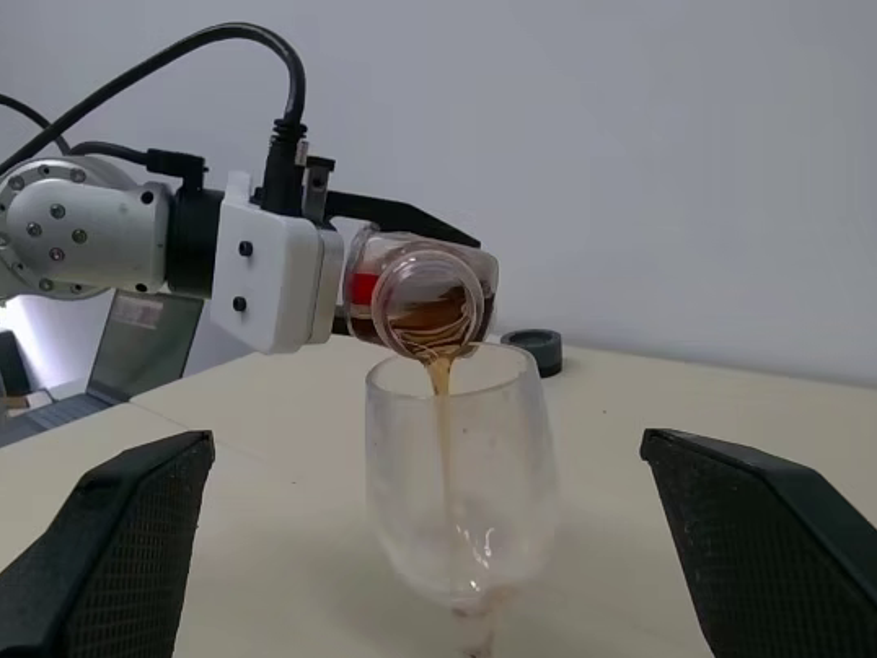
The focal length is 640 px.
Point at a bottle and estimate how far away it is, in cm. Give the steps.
Location: (431, 292)
Opposite edges: (344, 279), (491, 315)
Apparent size = √((491 − 344)² + (315 − 279)²) = 151 px
Actual size ≈ 5.8 cm
Distance from the camera = focal length × actual size / apparent size = 640 × 5.8 / 151 = 24.6 cm
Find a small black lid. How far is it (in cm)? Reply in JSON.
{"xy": [543, 342], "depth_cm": 66.5}
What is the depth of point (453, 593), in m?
0.243
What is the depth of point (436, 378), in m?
0.240
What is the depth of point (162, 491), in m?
0.080
